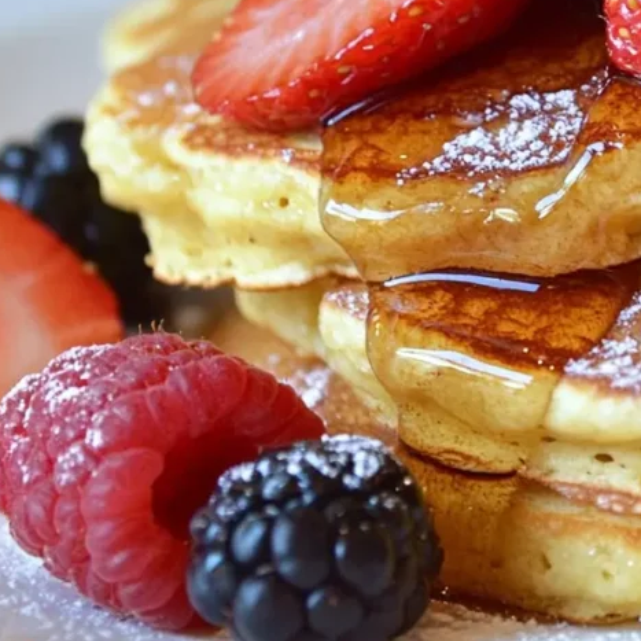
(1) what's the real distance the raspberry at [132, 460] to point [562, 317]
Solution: 4.2 centimetres
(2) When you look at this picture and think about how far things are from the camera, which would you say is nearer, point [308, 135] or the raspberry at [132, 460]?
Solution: the raspberry at [132, 460]
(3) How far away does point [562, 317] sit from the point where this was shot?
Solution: 22.2 centimetres
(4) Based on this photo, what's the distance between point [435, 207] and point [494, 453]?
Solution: 2.4 centimetres
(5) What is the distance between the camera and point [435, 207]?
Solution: 22.4 centimetres
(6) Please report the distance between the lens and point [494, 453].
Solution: 21.9 centimetres
